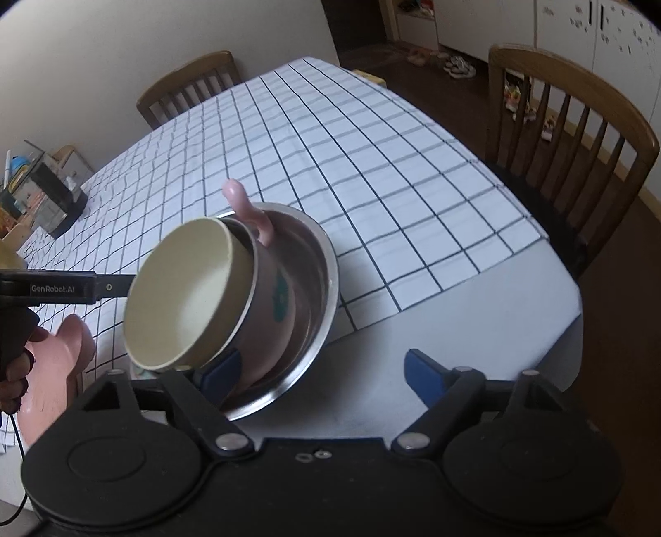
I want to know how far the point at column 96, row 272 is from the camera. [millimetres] about 387 mm
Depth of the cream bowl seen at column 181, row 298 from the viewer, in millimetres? about 234 mm
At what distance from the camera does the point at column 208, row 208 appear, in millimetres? about 374 mm
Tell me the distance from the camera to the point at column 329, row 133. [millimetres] about 393 mm
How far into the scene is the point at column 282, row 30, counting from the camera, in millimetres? about 985 mm
